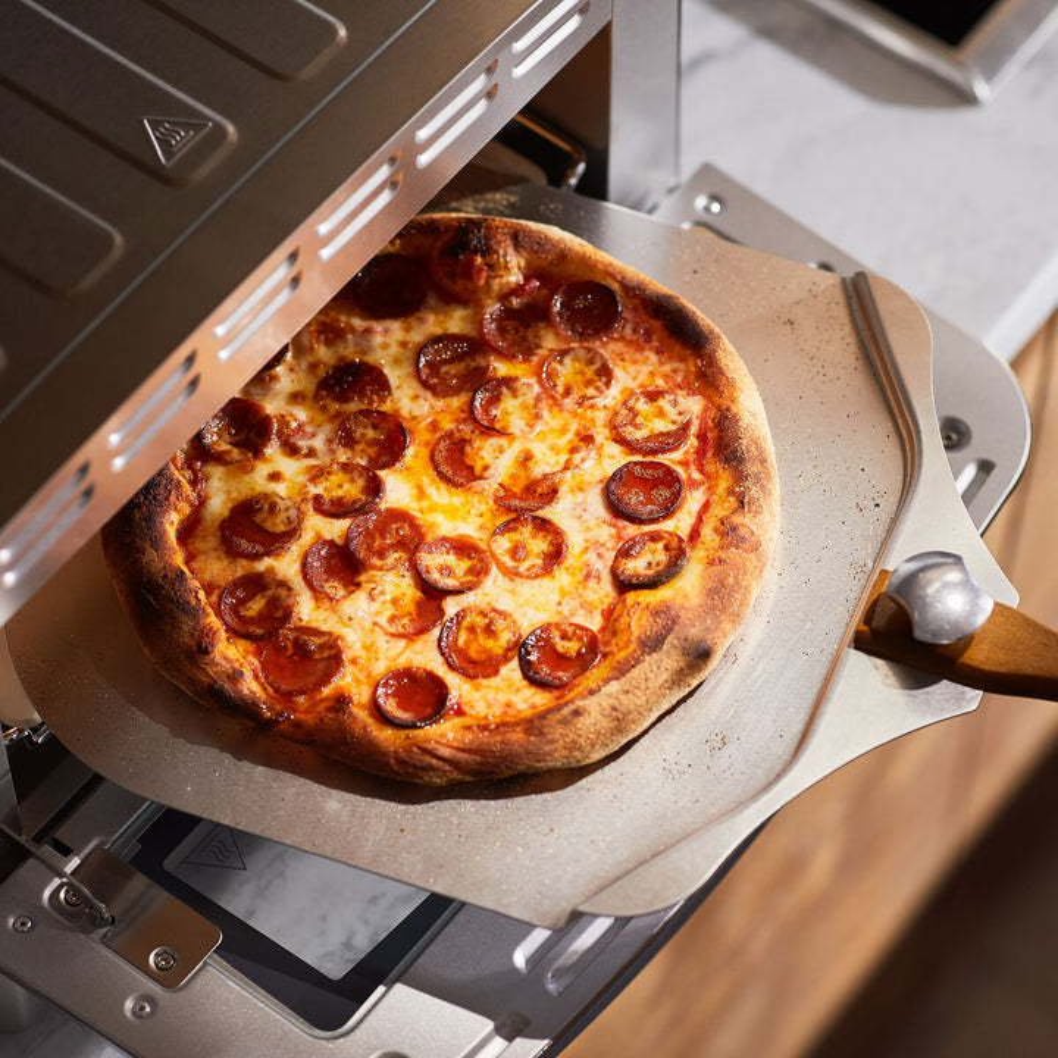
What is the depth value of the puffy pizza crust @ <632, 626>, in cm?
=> around 92.7cm
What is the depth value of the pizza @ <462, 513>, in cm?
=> around 96.9cm
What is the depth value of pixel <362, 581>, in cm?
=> around 95.0cm
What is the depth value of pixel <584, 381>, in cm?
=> around 99.7cm
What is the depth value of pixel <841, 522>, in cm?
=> around 97.5cm
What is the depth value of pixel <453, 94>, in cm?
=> around 84.4cm
